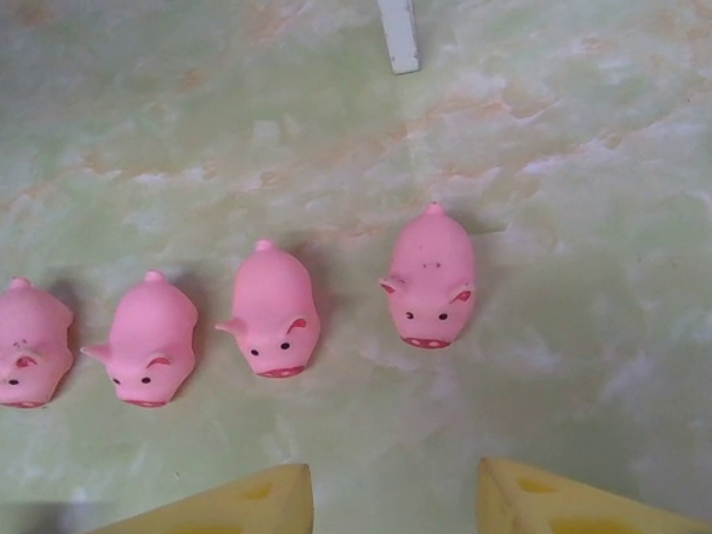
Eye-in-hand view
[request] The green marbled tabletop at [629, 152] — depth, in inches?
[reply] 8.3in.
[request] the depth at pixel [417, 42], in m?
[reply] 0.254m.
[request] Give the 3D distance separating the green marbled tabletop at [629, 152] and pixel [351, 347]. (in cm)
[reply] 13.6cm.
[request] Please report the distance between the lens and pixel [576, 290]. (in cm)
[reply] 19.5cm.
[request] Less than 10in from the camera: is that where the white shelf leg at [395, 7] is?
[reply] Yes.
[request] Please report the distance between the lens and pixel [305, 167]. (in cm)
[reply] 24.1cm.
